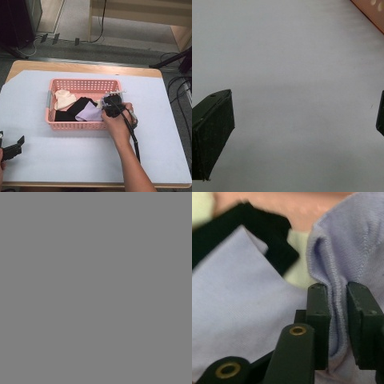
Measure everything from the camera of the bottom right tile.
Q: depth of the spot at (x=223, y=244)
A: 13.1 cm.
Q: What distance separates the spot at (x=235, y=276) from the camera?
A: 12.7 cm.
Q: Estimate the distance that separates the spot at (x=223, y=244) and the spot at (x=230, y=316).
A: 4.5 cm.
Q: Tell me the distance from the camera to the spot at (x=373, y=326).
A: 7.0 cm.
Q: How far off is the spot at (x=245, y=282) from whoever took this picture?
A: 12.6 cm.
